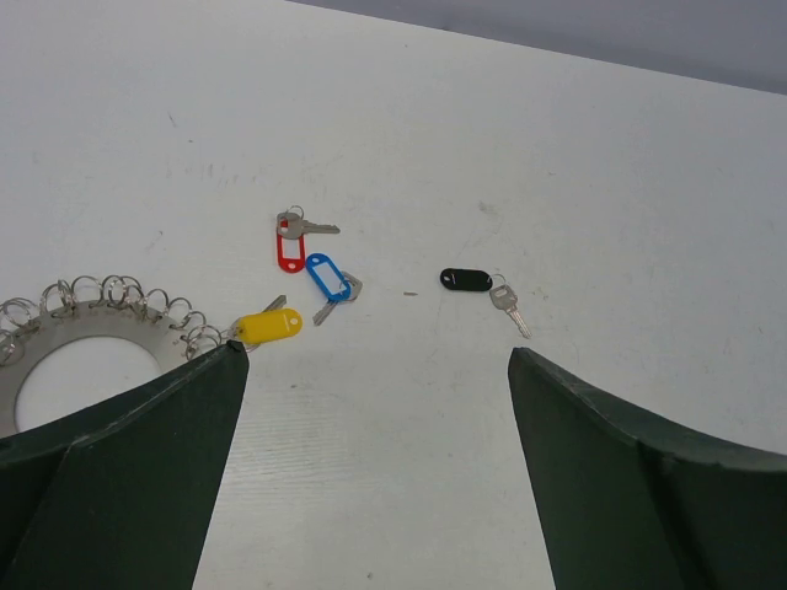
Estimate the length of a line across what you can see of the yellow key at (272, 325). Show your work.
True size: about 4.9 cm
Edges: (236, 333), (302, 319)
Apparent size = sqrt((302 - 236)^2 + (333 - 319)^2) = 67 px
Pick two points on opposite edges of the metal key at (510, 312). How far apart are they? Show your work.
True size: about 4.8 cm
Edges: (498, 286), (522, 336)
Apparent size = sqrt((522 - 498)^2 + (336 - 286)^2) = 55 px
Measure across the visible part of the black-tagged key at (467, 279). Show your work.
True size: about 4.7 cm
Edges: (440, 278), (492, 281)
Apparent size = sqrt((492 - 440)^2 + (281 - 278)^2) = 52 px
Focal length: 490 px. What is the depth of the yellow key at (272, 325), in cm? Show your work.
Depth = focal length * true size / apparent size = 490 * 4.9 / 67 = 35.8 cm
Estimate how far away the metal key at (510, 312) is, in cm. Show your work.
Depth = focal length * true size / apparent size = 490 * 4.8 / 55 = 42.8 cm
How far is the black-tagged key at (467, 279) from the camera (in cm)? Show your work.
Depth = focal length * true size / apparent size = 490 * 4.7 / 52 = 44.3 cm
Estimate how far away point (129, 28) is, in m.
0.447
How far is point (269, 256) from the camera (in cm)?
38.5
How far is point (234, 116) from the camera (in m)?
0.435
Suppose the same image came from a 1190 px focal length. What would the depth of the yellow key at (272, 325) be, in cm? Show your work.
Depth = focal length * true size / apparent size = 1190 * 4.9 / 67 = 87.0 cm
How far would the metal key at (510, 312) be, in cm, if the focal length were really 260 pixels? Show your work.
Depth = focal length * true size / apparent size = 260 * 4.8 / 55 = 22.7 cm
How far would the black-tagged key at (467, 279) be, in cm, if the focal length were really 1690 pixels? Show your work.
Depth = focal length * true size / apparent size = 1690 * 4.7 / 52 = 152.8 cm
